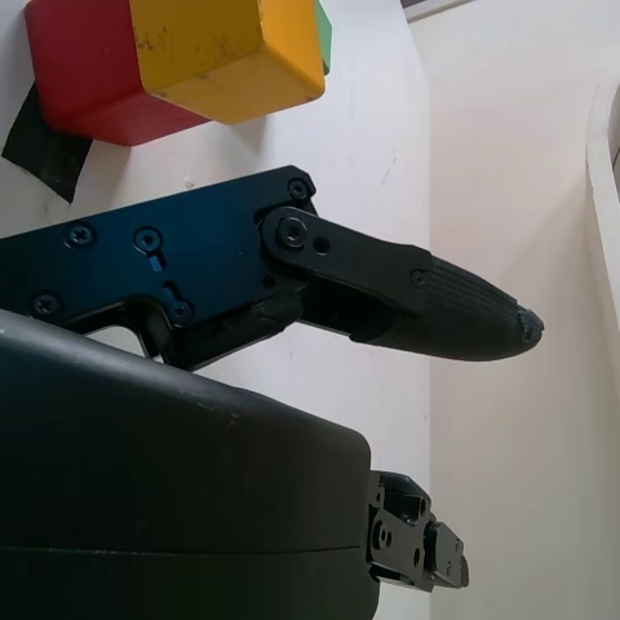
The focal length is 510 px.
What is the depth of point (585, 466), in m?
0.639
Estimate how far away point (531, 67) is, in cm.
87.6
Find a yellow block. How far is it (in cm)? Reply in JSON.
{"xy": [233, 61], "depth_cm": 15.7}
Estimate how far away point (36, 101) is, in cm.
19.1
